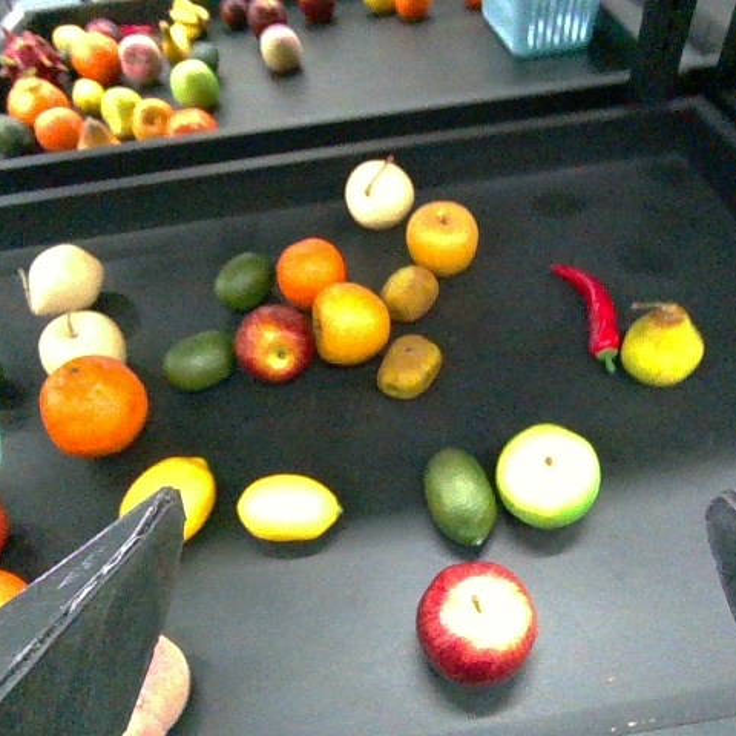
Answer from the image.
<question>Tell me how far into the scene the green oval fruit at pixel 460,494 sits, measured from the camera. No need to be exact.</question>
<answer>49 cm</answer>
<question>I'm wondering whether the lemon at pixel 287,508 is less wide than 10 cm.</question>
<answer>yes</answer>
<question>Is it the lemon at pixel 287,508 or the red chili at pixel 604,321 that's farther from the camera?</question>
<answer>the red chili</answer>
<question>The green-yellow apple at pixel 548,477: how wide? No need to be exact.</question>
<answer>8 cm</answer>
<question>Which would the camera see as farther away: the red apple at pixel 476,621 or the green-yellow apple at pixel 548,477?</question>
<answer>the green-yellow apple</answer>
